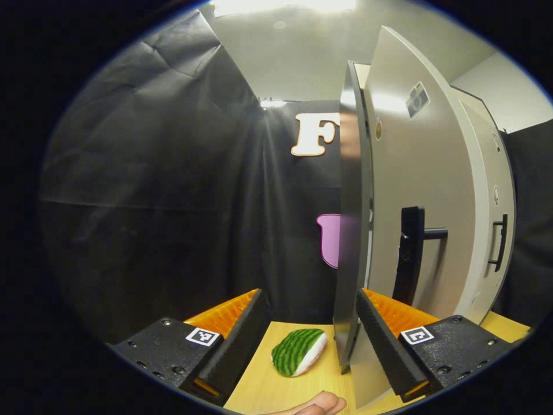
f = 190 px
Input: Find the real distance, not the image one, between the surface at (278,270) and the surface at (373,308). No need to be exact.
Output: Best guess: 82 cm.
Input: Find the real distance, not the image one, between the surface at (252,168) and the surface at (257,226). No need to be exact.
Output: Best guess: 31 cm.
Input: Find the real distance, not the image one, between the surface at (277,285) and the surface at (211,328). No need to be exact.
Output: Best guess: 88 cm.
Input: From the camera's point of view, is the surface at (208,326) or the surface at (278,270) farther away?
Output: The surface at (278,270) is farther.
